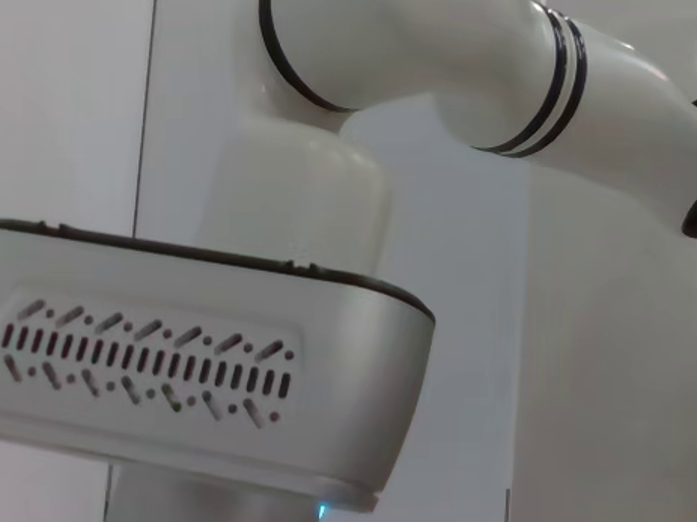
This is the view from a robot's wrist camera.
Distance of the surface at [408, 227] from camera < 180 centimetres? Yes
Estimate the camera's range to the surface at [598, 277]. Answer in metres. 1.886 metres
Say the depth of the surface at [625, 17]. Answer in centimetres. 193.0 centimetres
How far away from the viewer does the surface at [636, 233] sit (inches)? 74.6 inches
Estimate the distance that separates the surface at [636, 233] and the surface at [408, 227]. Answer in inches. 44.1 inches
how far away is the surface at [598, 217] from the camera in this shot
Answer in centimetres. 190.2 centimetres
